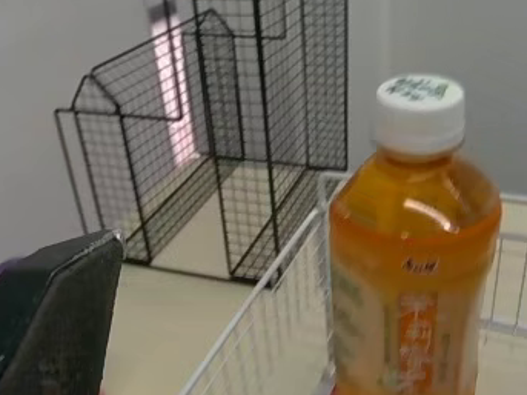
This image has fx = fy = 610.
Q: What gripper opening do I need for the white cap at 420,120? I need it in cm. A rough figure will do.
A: 3 centimeters
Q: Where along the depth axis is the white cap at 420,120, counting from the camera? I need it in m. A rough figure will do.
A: 0.18 meters
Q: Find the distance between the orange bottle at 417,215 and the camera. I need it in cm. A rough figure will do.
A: 19 centimeters
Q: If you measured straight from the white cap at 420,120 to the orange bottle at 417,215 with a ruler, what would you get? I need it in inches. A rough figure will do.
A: 1 inch
